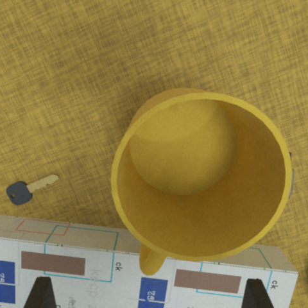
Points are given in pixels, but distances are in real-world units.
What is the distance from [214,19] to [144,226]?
15.4 centimetres

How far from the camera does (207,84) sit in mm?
216

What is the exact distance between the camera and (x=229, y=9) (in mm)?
203

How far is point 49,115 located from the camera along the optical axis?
221mm

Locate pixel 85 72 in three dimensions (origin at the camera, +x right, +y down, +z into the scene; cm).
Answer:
(-5.3, -6.2, 21.3)

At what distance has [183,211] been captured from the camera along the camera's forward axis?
20.4 cm

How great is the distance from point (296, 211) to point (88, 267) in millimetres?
179

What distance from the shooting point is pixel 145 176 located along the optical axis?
23.0 cm

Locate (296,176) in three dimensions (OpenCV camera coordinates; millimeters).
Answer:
(117, 19, 235)

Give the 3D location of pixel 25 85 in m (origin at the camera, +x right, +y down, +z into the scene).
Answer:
(-0.101, -0.054, 0.215)

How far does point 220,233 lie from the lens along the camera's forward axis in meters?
0.170

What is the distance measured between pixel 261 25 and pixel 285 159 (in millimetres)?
117

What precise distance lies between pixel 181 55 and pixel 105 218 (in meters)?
0.150

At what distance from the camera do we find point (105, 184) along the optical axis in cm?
23.6

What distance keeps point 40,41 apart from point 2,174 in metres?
0.115

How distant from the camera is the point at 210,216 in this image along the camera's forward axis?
192 mm

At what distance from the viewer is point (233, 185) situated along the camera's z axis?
20.6 cm

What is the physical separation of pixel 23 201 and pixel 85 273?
82 millimetres
